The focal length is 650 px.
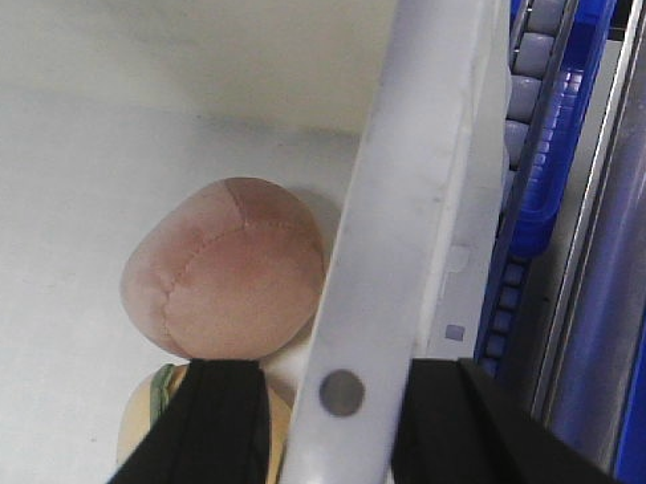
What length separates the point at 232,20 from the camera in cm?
27.2

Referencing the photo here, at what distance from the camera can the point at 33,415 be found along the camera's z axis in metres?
0.35

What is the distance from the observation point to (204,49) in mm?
304

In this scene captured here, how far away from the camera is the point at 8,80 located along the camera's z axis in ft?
1.33

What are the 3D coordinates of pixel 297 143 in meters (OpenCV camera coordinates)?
(-0.014, -0.053, 0.354)

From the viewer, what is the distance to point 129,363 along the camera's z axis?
34.3 cm

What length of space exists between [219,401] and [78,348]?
284 millimetres

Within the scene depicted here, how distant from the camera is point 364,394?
0.317ft

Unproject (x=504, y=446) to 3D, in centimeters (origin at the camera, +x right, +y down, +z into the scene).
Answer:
(2.4, 2.7, 8.7)

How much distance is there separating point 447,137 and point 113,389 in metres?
0.28

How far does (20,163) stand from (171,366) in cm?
18.9

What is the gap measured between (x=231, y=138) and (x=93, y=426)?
168 mm

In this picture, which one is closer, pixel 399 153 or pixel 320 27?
pixel 399 153

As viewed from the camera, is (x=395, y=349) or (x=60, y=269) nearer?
(x=395, y=349)

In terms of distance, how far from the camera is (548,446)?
0.09m

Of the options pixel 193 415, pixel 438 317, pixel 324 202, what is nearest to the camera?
pixel 193 415

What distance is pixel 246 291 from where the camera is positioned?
27.1 cm

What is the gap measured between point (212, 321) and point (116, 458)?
11.1cm

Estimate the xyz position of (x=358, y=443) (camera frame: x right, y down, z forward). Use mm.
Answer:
(5, 29, 94)

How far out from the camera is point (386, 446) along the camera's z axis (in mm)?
94

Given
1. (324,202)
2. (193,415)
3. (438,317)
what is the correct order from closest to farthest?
(193,415), (438,317), (324,202)

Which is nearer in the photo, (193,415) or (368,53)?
(193,415)

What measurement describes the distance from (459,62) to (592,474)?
69 millimetres
